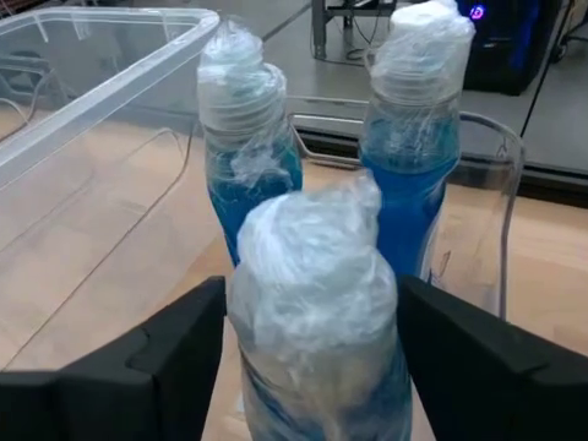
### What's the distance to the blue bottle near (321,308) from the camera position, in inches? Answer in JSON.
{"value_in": 3.4}

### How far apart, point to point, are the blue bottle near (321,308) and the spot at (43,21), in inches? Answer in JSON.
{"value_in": 12.7}

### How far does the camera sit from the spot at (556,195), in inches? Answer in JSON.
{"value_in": 11.8}

